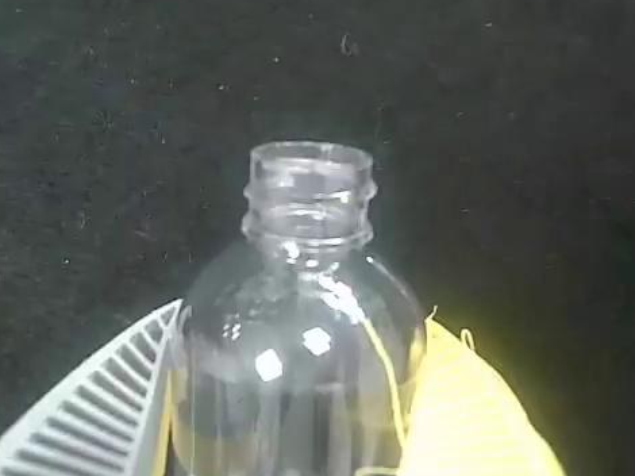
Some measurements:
Looking through the camera, pixel (399, 154) is about 0.158m away.
From pixel (138, 68) to pixel (399, 154) it is 0.070m.
The vector from pixel (392, 214) to pixel (39, 226) has a length of 0.093m.
Measured from the camera, pixel (141, 179) is 0.157m away.
The distance from the camera to pixel (138, 68) comes out to 0.154m.
Pixel (303, 29) and pixel (560, 112) are 0.067m apart.
The distance between the lens and pixel (560, 112) is 0.157m.
From the look of it, pixel (39, 226) is 0.159m from the camera.
